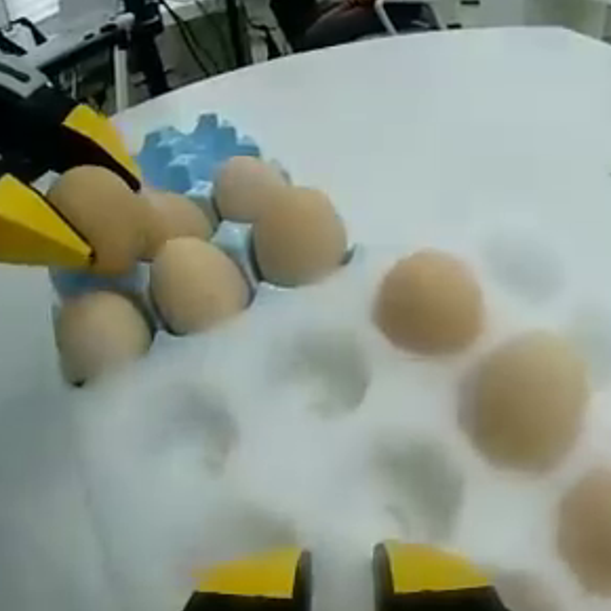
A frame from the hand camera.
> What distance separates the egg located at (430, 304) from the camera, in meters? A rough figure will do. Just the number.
0.15
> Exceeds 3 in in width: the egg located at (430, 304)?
no
